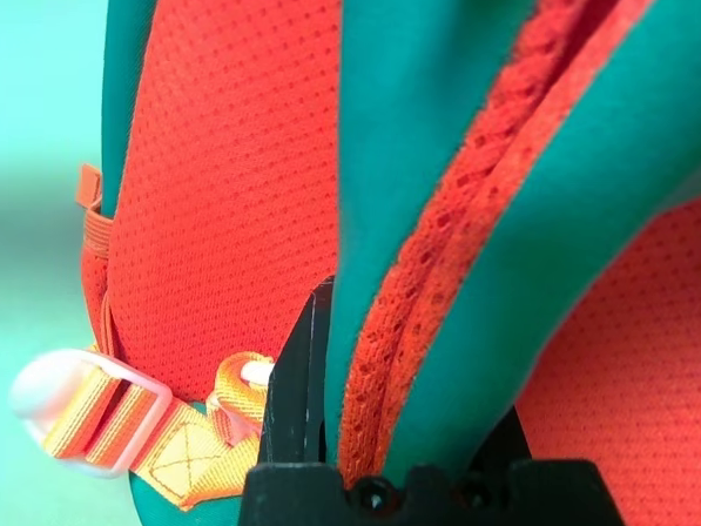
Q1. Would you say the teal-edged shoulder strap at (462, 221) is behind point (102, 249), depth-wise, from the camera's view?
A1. No.

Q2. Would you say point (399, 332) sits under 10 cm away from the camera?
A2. Yes.

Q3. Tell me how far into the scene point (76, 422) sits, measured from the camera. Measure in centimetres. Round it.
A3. About 12 cm.

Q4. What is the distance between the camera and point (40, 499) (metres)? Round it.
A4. About 0.17 m.

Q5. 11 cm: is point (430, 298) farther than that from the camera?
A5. No.

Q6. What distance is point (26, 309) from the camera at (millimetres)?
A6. About 229 mm.

